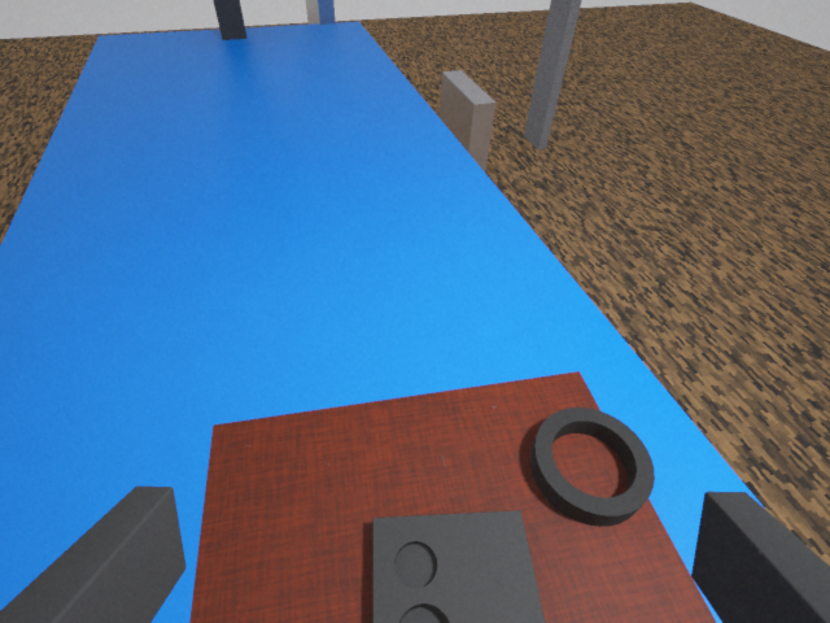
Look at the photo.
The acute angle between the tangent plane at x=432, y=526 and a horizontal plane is 0°.
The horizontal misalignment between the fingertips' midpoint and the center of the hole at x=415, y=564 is 8.9 cm.
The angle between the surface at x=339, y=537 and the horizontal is 0°.
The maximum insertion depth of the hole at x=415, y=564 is 0.7 cm.
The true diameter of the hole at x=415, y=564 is 3.4 cm.
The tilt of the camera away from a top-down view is 45°.
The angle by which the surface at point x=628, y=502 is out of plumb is 89°.
